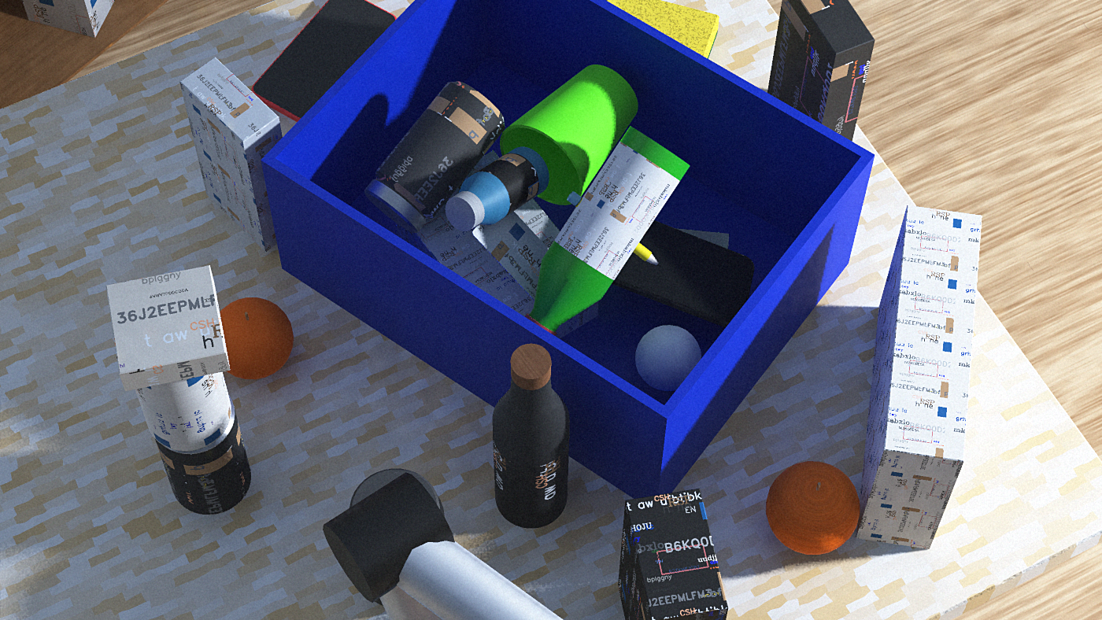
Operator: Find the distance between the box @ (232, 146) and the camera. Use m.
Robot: 1.8 metres
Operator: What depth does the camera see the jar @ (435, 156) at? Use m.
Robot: 1.8 metres
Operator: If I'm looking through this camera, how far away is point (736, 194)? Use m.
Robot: 1.9 metres
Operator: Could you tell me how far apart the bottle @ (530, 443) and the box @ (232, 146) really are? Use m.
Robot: 0.4 metres
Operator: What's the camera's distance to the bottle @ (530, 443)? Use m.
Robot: 1.6 metres
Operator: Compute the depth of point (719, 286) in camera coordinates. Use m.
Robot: 1.8 metres
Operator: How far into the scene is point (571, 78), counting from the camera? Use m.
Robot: 1.9 metres
